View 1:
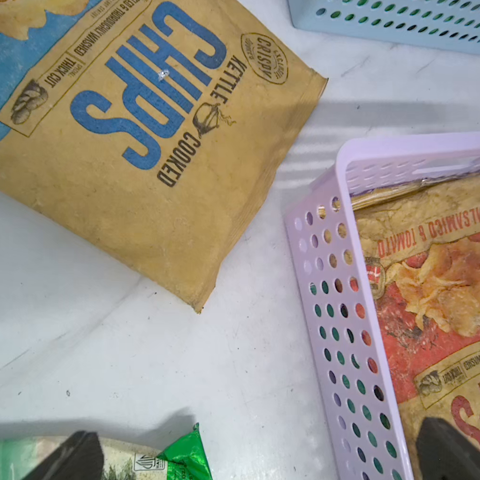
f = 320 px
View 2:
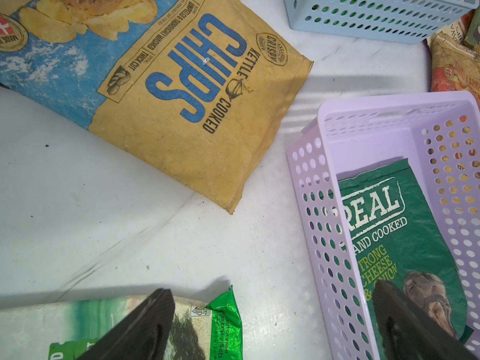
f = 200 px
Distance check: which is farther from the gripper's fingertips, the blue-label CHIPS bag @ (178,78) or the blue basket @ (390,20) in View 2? blue basket
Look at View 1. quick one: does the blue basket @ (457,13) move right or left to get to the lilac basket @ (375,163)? left
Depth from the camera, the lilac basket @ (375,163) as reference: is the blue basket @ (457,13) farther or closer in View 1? farther
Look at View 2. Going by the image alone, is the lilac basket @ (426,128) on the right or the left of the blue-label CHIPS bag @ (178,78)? right
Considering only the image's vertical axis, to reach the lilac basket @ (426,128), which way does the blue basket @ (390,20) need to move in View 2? down
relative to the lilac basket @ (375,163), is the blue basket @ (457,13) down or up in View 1 up
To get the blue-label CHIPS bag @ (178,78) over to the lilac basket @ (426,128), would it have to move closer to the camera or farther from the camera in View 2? farther
